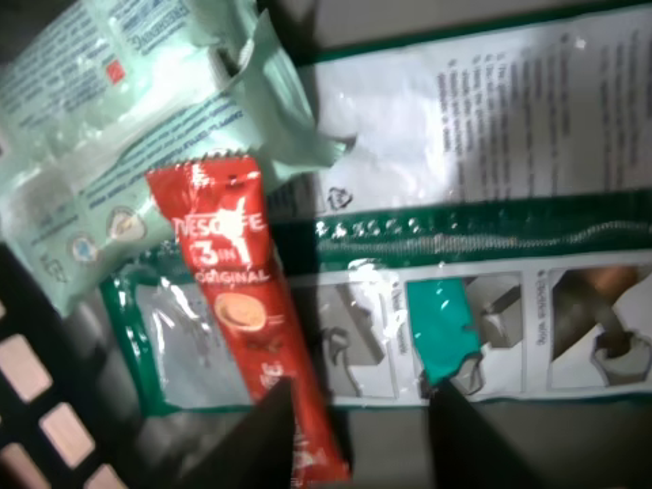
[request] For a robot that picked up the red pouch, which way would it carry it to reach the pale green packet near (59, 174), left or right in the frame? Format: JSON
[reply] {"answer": "left"}
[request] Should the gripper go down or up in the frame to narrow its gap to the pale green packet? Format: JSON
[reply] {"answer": "up"}
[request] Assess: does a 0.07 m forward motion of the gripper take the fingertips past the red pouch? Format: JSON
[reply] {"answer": true}
